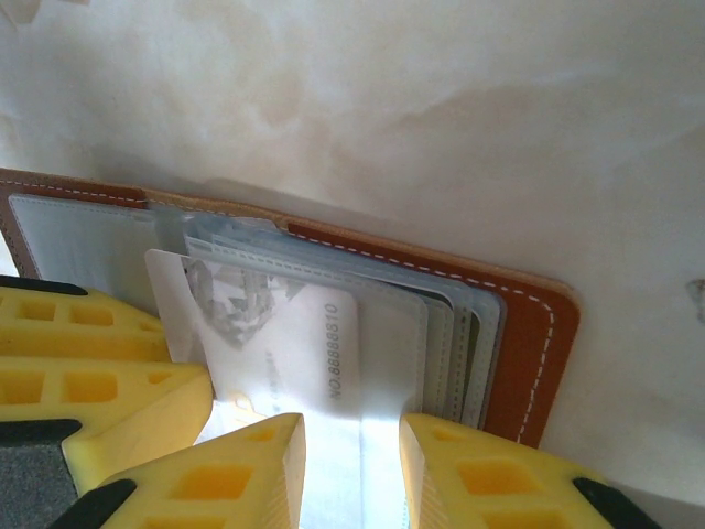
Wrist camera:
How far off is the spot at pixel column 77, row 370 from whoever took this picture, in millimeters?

91 millimetres.

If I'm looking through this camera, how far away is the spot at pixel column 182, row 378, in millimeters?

102 millimetres.

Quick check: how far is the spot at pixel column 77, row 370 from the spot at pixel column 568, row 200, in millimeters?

99 millimetres.

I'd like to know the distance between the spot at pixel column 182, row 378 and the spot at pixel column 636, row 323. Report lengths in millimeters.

93 millimetres.

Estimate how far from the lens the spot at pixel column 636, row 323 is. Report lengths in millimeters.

68 millimetres.

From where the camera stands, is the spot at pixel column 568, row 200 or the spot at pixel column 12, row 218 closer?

The spot at pixel column 568, row 200.

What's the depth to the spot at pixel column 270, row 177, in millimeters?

93 millimetres.

